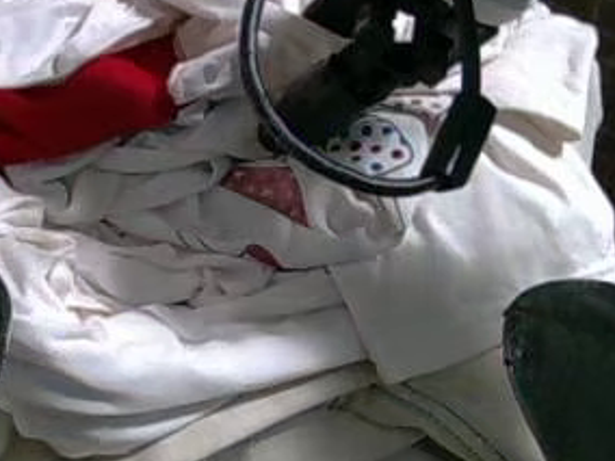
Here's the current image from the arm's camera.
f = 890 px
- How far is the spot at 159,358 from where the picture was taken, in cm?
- Maybe 29 centimeters.
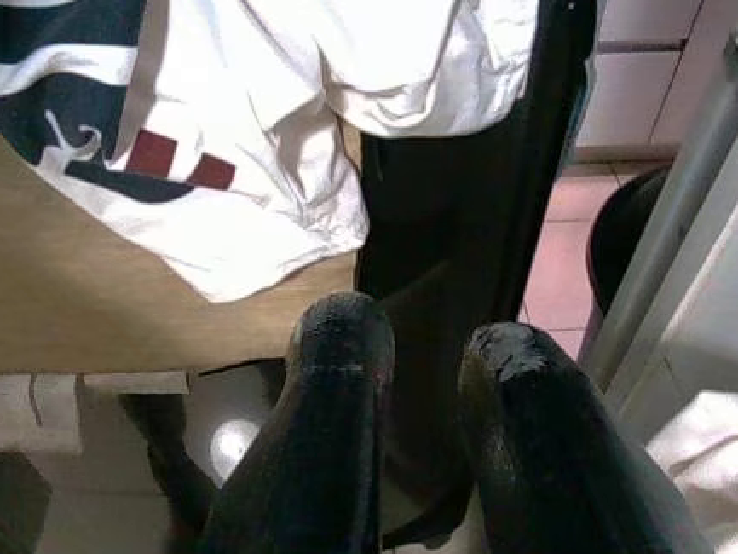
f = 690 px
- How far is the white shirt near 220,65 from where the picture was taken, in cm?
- Maybe 27 centimeters.
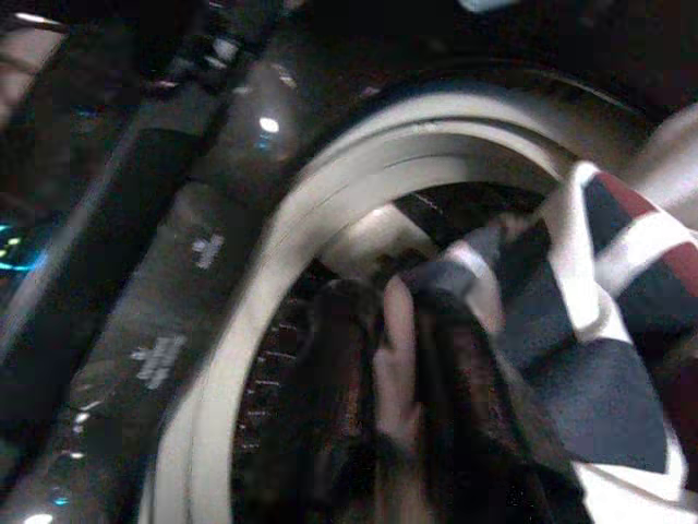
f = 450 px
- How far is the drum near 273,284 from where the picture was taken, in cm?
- Maybe 43 centimeters.
